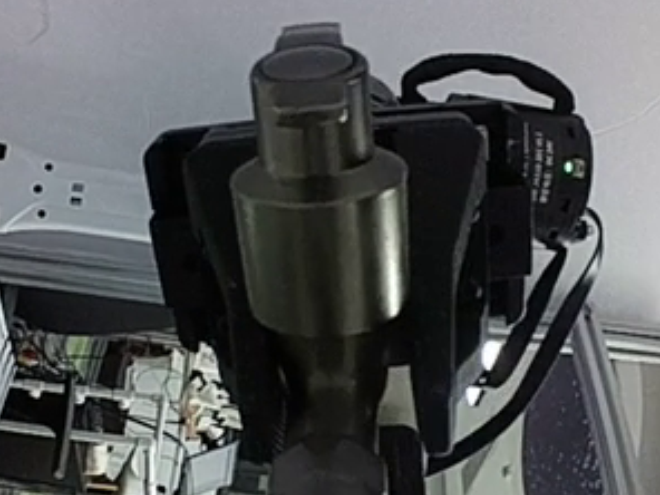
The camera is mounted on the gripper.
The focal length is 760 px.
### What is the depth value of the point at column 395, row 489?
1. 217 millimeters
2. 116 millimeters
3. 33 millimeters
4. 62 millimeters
1

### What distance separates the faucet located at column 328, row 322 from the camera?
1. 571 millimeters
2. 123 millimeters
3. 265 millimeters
2

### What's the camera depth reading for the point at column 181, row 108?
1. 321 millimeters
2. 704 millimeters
2

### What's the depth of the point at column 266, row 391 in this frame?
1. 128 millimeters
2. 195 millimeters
1

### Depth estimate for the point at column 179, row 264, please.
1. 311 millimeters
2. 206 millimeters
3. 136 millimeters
2

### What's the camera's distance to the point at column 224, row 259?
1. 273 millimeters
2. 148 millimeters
2

